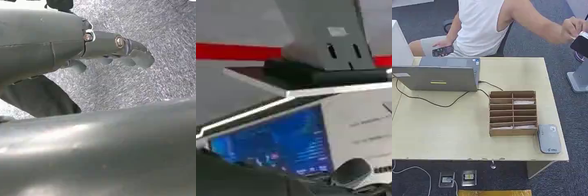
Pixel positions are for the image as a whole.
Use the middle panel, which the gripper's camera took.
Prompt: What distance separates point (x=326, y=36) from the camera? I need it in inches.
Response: Around 42.8 in

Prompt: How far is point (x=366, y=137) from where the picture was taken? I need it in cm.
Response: Around 571.8 cm

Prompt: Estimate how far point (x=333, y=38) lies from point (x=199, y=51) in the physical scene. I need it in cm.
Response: Around 40.7 cm

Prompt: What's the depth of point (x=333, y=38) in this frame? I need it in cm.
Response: Around 109.9 cm

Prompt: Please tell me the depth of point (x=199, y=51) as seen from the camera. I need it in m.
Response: Around 1.240 m

